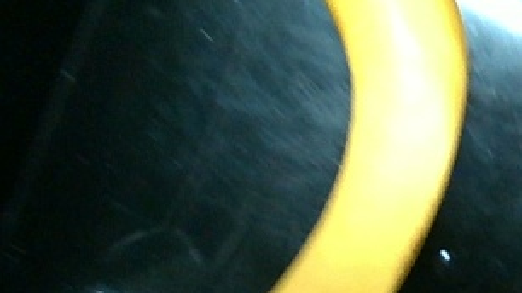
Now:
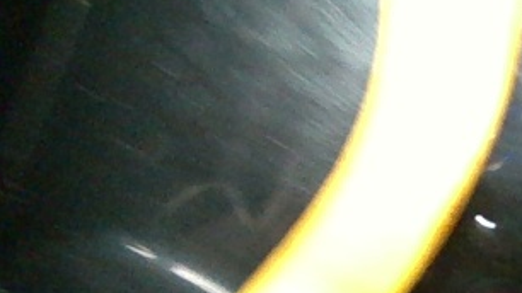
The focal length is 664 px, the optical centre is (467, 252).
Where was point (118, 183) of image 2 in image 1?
[113, 239]
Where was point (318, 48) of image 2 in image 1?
[290, 112]
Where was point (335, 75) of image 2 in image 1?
[307, 135]
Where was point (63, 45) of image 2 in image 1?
[59, 119]
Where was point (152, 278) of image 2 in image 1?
out of view
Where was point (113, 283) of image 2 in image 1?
out of view
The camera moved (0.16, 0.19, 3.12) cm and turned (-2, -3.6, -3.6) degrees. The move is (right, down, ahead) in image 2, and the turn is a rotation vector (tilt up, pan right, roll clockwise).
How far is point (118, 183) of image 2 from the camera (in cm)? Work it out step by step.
Same point in image 1: (113, 239)
Lens distortion: small
Without the rotation = (113, 239) rotated by (2, 3.6, 3.6) degrees = (166, 196)
Disparity in x = 166 - 118 = 48 px
Pixels from centre = 166 - 467 = -301 px
Depth = (focal length · move right - pixels from centre · move ahead) / disparity = (664 · 0.16 - (-301) · 3.12) / 48 = (106.24 - (-939.12)) / 48 = 1045.36 / 48 = 21.8 cm
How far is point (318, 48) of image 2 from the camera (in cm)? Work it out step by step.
Same point in image 1: (290, 112)
Lens distortion: small
Without the rotation = (290, 112) rotated by (2, 3.6, 3.6) degrees = (342, 80)
Disparity in y = 80 - 48 = 32 px
Pixels from centre = 80 - 252 = -172 px
Depth = (focal length · move down - pixels from centre · move ahead) / disparity = (664 · 0.19 - (-172) · 3.12) / 32 = (126.16 - (-536.64)) / 32 = 662.8 / 32 = 20.7 cm
